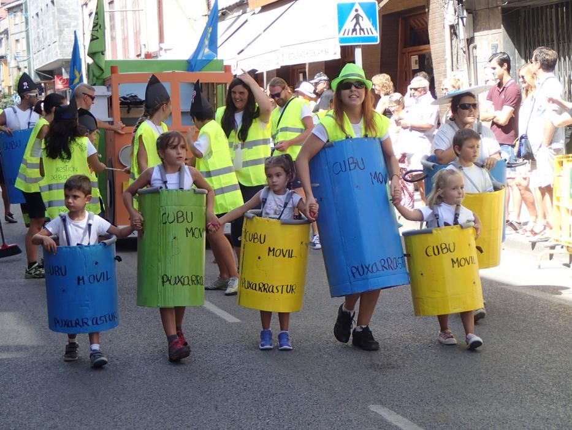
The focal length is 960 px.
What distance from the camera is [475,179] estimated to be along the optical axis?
22.8 feet

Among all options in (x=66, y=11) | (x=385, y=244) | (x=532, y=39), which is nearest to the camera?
(x=385, y=244)

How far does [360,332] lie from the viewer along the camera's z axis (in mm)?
6332

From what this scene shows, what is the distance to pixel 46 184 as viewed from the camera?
8.70 metres

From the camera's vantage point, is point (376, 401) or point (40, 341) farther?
point (40, 341)

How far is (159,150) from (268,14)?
1652cm

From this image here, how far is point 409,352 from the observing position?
20.4ft

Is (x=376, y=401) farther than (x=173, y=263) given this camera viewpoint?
No

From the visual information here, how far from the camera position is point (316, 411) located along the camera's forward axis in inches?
198

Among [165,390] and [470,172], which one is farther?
[470,172]

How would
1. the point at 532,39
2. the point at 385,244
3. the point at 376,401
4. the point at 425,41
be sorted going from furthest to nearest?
the point at 425,41, the point at 532,39, the point at 385,244, the point at 376,401

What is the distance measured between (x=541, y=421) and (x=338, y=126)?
2.38 metres

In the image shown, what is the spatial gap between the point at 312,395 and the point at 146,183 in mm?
1978

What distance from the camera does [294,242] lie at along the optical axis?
20.5 ft

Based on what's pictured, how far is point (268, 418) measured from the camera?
4938mm

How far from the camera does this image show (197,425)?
16.0 ft

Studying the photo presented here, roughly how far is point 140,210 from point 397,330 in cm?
205

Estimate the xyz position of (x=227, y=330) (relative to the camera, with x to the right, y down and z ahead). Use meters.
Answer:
(-0.43, 0.85, 7.09)

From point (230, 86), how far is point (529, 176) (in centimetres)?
449

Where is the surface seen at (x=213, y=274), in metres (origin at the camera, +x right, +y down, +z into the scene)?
(-0.73, 0.60, 9.72)

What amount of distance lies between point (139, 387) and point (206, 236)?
4.74 m

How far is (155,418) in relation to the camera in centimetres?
501

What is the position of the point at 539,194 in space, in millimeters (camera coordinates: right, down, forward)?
(2845, -231, 10844)
